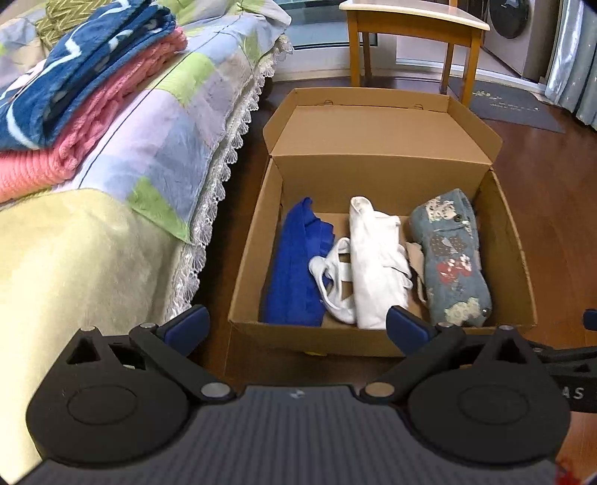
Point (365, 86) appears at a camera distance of 39 inches.
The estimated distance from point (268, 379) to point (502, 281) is 18 inches.
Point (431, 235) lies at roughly 13 inches from the camera.
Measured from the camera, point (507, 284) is 10 inches away.
